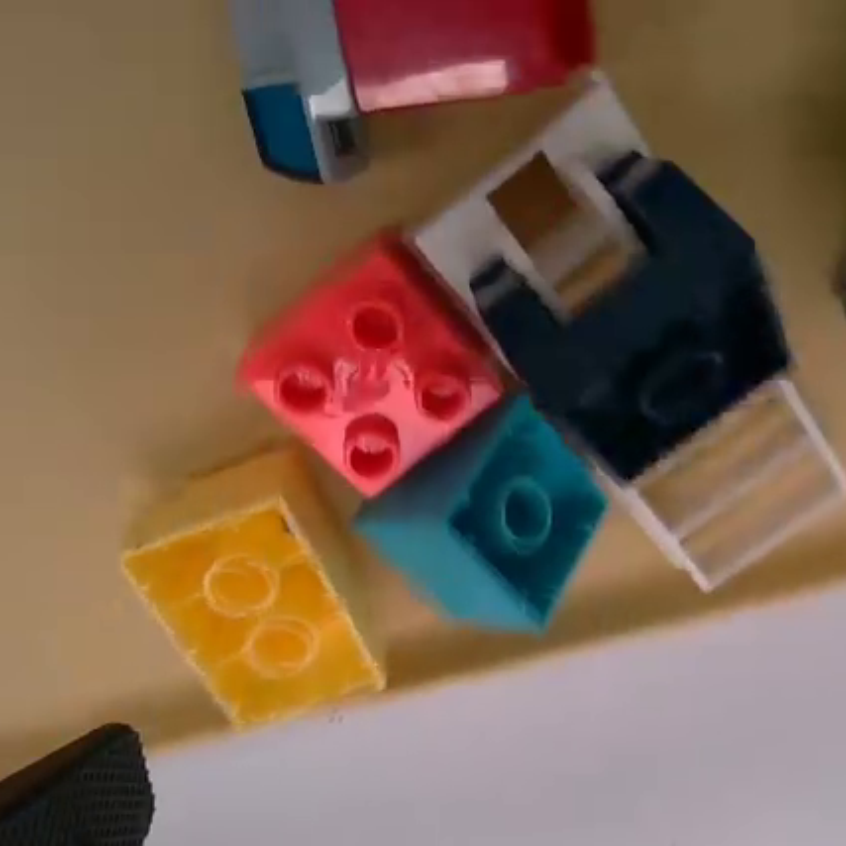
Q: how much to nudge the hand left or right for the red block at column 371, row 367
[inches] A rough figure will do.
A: left: 1in
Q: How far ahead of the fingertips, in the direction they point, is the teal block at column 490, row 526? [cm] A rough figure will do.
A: 6cm
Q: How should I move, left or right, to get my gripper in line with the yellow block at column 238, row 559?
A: left
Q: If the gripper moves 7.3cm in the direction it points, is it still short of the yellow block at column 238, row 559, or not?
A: nope
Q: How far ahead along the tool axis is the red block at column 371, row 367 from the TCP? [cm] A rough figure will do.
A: 6cm
